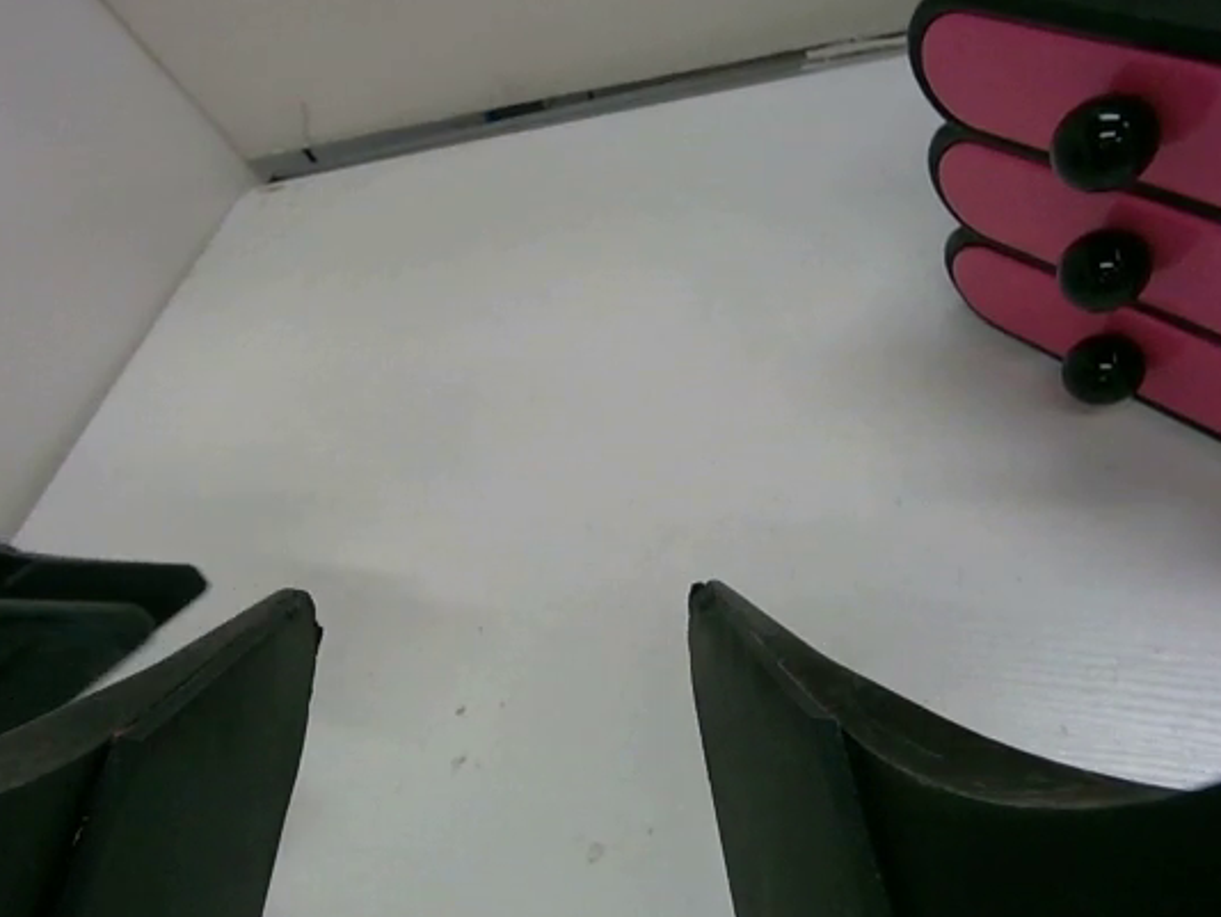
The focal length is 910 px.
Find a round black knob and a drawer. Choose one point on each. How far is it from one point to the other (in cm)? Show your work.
Round black knob: pixel (1105, 142), depth ≈ 27.2 cm
Drawer: pixel (1126, 250), depth ≈ 31.2 cm
Difference in the image plane ≈ 4.0 cm
Depth difference = 31.2 - 27.2 = 4.0 cm
Distance = √(difference in the image plane² + depth difference²) = √(4.0² + 4.0²) = 5.7 cm
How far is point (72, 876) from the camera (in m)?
0.07
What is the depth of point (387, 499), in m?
0.58
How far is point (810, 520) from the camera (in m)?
0.43
